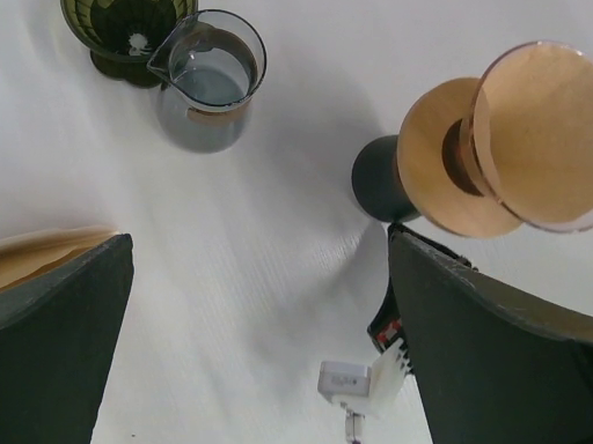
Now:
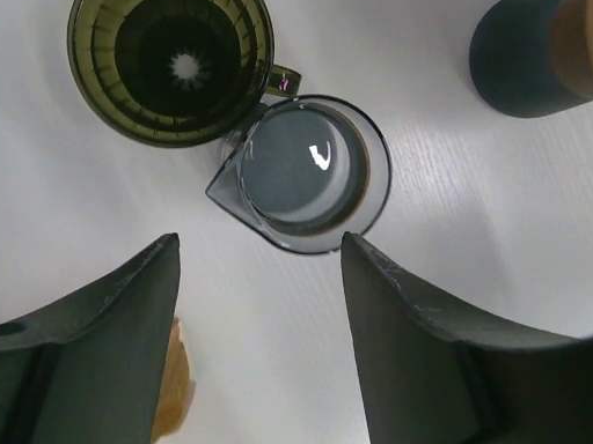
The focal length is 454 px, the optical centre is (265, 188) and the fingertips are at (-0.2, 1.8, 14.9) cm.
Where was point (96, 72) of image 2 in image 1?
[77, 14]
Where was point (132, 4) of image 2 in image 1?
out of view
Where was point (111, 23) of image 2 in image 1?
out of view
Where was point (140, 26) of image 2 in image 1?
out of view
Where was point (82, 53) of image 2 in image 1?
out of view
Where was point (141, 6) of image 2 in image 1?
out of view
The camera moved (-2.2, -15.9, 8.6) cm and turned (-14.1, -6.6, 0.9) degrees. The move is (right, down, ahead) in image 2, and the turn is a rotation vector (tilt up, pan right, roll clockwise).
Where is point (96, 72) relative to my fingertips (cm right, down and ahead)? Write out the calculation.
In image 1: (77, 14)
Lens distortion: small
Corrected for the turn = (77, 14) rotated by (14.1, 6.6, -0.9) degrees = (111, -116)
Shift in y = -116 - 72 = -188 px
Pixels from centre = -116 - 188 = -304 px
Depth = (focal length * move down - pixels from centre * move ahead) / shift = (454 * (-15.9) - (-304) * 8.6) / (-188) = (-7218.6 - (-2614.4)) / (-188) = -4604.2 / (-188) = 24.5 cm
Right of the camera = (x - centre x) * depth / focal length = (96 - 265) * 24.5 / 454 = -9.1 cm
Down from the camera = (y - centre y) * depth / focal length = (72 - 188) * 24.5 / 454 = -6.3 cm
From the fingertips = (right, down, depth) - fingertips = (-9.1, -6.3, 24.5) - (-0.2, 1.8, 14.9) = (-8.9, -8.1, 9.6) cm
Between the fingers? no
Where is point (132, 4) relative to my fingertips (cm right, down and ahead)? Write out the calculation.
In image 1: out of view, so can't triangulate
Estimated depth ≈ 25.3 cm
Right of the camera ≈ -7.5 cm
Down from the camera ≈ -10.4 cm
From the fingertips = (right, down, depth) - fingertips = (-7.5, -10.4, 25.3) - (-0.2, 1.8, 14.9) = (-7.3, -12.2, 10.4) cm
Between the fingers? no
